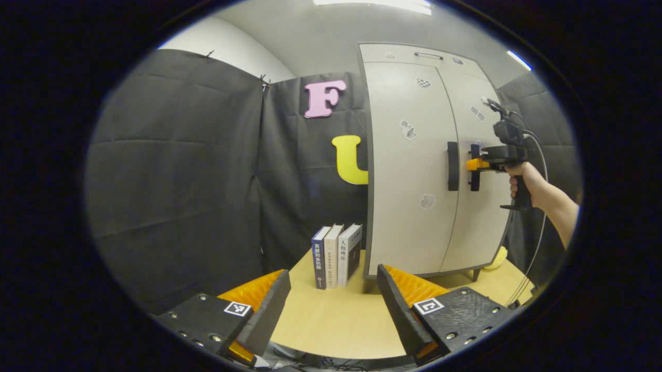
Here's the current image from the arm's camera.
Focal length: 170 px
the spot at (266,255) to the spot at (379,148) depth separation = 694 millimetres
the spot at (355,298) depth from viewpoint = 561 millimetres
farther from viewpoint the spot at (358,296) vs the spot at (270,202) = the spot at (270,202)
distance from camera to the spot at (291,263) = 1189 millimetres
the spot at (342,181) camera distance = 1063 millimetres
